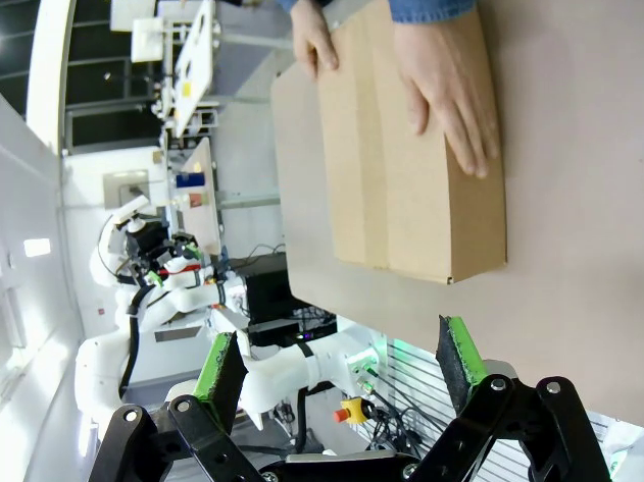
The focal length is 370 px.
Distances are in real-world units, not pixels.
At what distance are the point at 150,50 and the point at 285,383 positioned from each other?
4594 millimetres

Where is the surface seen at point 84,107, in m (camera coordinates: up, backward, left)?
(2.119, -4.751, 3.731)

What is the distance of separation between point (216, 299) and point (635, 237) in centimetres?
191.9

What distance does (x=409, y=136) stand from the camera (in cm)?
39.1

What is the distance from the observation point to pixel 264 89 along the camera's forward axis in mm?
2996

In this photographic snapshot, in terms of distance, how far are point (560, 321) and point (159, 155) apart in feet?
19.50

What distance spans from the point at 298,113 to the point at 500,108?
556mm

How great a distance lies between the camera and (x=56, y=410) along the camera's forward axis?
2901 mm

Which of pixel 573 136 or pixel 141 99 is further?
pixel 141 99

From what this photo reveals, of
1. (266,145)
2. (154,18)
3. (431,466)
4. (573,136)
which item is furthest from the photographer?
(154,18)

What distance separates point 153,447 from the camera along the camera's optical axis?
3.65 inches

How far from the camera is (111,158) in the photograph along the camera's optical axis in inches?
200.43

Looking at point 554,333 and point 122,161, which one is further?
point 122,161

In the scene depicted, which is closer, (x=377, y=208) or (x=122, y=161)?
(x=377, y=208)

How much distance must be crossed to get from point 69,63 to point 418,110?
21.003 ft

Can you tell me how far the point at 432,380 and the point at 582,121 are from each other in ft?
2.06

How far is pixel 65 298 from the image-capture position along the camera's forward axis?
14.123ft

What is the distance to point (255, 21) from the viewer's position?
318.1 centimetres

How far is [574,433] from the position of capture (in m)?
0.07

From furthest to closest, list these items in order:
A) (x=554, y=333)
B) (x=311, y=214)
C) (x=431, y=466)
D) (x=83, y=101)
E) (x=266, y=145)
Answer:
(x=83, y=101)
(x=266, y=145)
(x=311, y=214)
(x=554, y=333)
(x=431, y=466)

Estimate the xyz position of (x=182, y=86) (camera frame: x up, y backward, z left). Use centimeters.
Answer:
(104.7, -224.1, 94.0)

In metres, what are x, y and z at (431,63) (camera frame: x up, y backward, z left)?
(0.176, -0.329, -0.107)

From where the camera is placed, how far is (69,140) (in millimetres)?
4748
